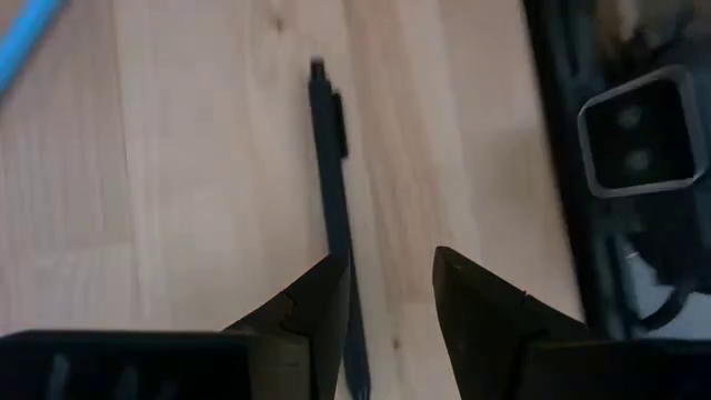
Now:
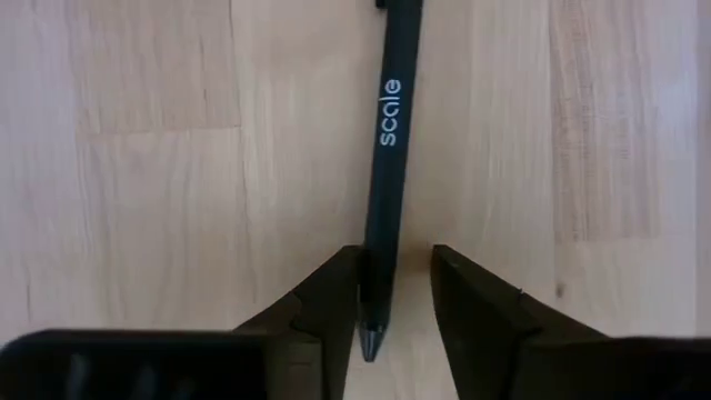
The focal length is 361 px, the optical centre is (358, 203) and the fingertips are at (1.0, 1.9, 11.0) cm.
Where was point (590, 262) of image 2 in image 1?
[415, 319]
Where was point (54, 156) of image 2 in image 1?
out of view
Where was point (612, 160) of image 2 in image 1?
[419, 245]
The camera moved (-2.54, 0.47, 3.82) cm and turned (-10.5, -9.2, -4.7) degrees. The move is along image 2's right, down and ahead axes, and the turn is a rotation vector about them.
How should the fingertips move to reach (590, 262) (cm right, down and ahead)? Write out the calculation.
In image 1: (415, 319)
Lens distortion: small
Corrected for the turn = (415, 319) rotated by (10.5, 9.2, 4.7) degrees = (466, 259)
Parallax in x = 466 - 590 = -124 px
Pixels from centre = 466 - 358 = 108 px
Depth = (focal length * move right - pixels from centre * move ahead) / parallax = (361 * (-2.54) - 108 * 3.82) / (-124) = (-916.94 - 412.56) / (-124) = -1329.5 / (-124) = 10.7 cm
Right of the camera = (x - centre x) * depth / focal length = (590 - 358) * 10.7 / 361 = 6.9 cm
Down from the camera = (y - centre y) * depth / focal length = (262 - 203) * 10.7 / 361 = 1.7 cm
From the fingertips = (right, down, depth) - fingertips = (6.9, 1.7, 10.7) - (1.0, 1.9, 11.0) = (5.9, -0.2, -0.3) cm
Between the fingers? no
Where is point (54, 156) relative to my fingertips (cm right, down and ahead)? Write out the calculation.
In image 1: out of view, so can't triangulate
Depth ≈ 9.7 cm
Right of the camera = (x - centre x) * depth / focal length = (54 - 358) * 9.7 / 361 = -8.2 cm
Down from the camera = (y - centre y) * depth / focal length = (156 - 203) * 9.7 / 361 = -1.3 cm
From the fingertips = (right, down, depth) - fingertips = (-8.2, -1.3, 9.7) - (1.0, 1.9, 11.0) = (-9.2, -3.2, -1.3) cm
Between the fingers? no
